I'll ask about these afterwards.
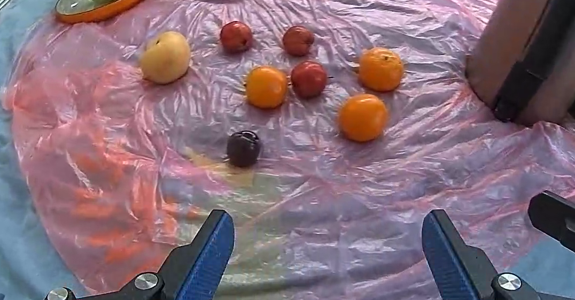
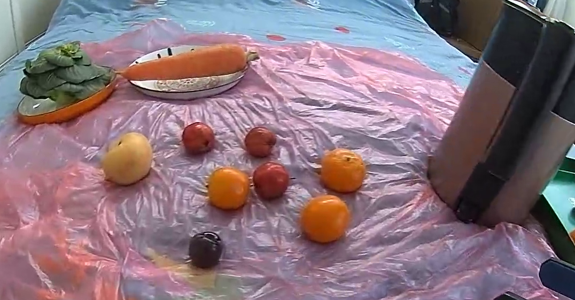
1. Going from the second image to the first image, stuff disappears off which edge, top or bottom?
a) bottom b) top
b)
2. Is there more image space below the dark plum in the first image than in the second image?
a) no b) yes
b)
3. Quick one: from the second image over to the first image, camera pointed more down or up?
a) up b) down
b)
